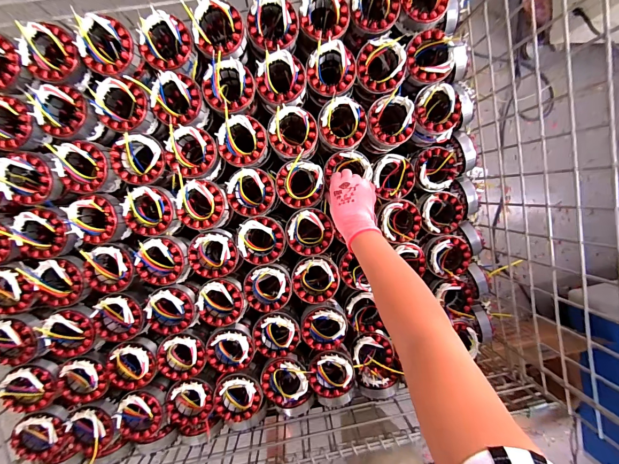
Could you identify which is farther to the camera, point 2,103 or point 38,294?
point 38,294

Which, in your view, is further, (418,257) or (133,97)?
(418,257)

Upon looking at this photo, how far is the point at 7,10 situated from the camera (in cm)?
43.6

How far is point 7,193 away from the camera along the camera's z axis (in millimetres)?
493

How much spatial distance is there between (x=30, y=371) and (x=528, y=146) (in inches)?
54.59

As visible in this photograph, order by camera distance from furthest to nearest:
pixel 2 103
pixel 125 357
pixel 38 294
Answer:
pixel 125 357 > pixel 38 294 > pixel 2 103

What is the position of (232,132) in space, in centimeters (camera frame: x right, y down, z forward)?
(-14.0, -18.3, 55.7)

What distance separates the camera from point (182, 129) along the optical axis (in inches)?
19.91

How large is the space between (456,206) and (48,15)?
0.756 m

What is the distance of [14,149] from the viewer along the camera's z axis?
0.498 meters

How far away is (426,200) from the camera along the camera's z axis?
1.976 ft

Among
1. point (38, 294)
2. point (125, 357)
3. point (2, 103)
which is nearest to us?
point (2, 103)

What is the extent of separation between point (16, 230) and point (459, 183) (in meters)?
0.791

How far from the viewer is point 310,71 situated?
0.525 metres

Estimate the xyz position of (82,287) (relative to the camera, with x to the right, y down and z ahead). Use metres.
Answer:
(-0.395, 0.096, 0.528)

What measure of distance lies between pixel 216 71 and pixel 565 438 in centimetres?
161.4

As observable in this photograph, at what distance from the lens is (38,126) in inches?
19.19

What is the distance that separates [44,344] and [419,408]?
24.04 inches

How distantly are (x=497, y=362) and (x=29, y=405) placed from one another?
0.923 m

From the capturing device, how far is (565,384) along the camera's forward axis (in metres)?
0.495

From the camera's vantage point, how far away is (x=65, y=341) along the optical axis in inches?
21.46

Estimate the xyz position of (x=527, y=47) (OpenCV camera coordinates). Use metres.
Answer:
(0.665, -0.563, 0.927)
